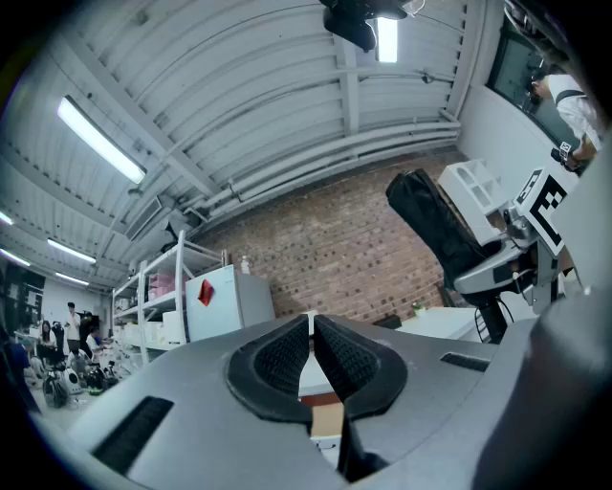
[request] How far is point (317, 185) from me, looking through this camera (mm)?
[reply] 1694 mm.
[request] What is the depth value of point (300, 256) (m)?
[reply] 1.441 m.
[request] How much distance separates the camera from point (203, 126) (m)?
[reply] 1.018 m.
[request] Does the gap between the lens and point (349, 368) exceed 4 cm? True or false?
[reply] True.
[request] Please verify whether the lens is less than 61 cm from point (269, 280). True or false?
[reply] False.
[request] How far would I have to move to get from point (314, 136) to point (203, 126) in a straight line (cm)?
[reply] 123.9 cm.
